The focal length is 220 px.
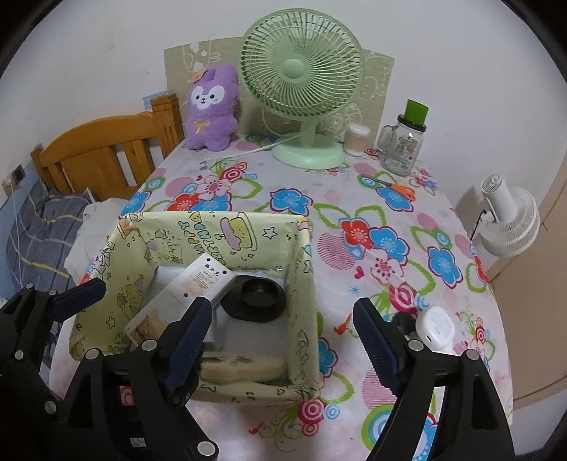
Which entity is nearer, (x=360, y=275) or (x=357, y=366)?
(x=357, y=366)

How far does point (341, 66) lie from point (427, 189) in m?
0.35

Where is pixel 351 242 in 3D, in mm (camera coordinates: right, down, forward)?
(100, 0, 304)

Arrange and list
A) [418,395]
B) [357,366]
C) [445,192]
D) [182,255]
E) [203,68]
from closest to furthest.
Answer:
1. [418,395]
2. [357,366]
3. [182,255]
4. [203,68]
5. [445,192]

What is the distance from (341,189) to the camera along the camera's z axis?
39.2 centimetres

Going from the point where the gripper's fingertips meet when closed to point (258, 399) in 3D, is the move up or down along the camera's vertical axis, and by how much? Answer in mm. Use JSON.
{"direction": "down", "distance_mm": 52}

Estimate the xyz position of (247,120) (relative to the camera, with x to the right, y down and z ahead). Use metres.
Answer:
(-0.093, -0.329, 0.518)

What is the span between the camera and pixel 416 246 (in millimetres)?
309

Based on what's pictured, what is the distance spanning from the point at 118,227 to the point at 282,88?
0.31 m

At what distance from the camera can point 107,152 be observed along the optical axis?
0.53m

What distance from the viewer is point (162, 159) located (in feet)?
1.97

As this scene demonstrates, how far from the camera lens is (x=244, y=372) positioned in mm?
125

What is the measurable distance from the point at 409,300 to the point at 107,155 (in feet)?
3.00

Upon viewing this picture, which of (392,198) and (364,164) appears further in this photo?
(364,164)

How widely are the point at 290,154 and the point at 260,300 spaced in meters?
0.33

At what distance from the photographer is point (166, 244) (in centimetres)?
21.8

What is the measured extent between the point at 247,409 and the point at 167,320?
0.11 m

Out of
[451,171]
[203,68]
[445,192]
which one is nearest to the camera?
[203,68]

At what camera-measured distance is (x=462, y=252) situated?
306mm

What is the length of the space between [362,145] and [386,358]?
522 millimetres

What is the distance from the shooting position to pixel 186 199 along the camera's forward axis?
35.6cm

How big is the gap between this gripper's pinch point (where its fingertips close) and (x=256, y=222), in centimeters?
9.1

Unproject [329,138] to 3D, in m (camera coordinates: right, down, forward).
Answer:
(0.121, -0.267, 0.503)

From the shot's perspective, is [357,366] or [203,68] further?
[203,68]

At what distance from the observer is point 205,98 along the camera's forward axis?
1.303ft

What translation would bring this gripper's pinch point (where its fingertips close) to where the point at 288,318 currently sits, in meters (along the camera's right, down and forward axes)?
(0.006, 0.040, 0.082)

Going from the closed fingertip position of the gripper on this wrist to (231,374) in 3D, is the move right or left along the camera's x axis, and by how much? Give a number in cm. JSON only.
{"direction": "left", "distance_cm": 3.4}
